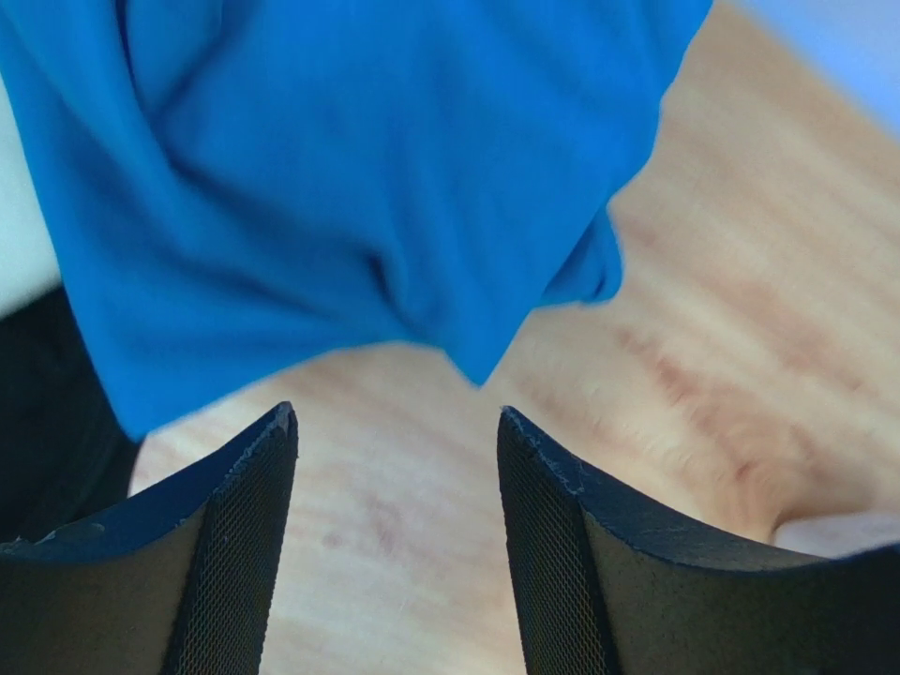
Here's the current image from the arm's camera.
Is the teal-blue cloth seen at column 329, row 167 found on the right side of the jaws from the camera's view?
no

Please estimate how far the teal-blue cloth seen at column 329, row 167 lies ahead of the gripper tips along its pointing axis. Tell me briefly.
Roughly 5.1 cm ahead of the tips.

